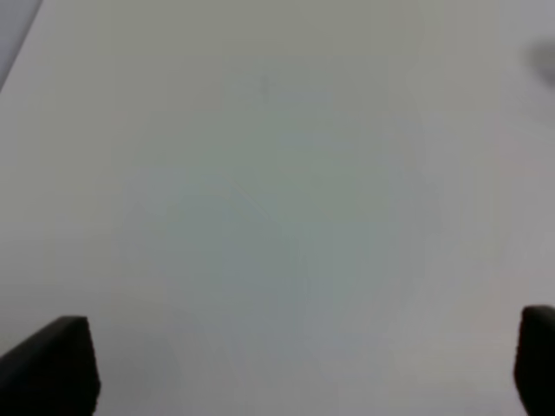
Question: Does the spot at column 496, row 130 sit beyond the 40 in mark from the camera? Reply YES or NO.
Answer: NO.

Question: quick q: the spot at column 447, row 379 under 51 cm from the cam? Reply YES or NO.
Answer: YES.

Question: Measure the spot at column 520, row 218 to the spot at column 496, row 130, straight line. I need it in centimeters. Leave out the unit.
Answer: 8.4

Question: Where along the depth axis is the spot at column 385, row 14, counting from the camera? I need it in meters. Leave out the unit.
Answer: 0.511

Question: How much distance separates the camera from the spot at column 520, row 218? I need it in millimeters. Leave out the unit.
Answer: 399

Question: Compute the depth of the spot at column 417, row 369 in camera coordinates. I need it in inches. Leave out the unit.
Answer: 13.4

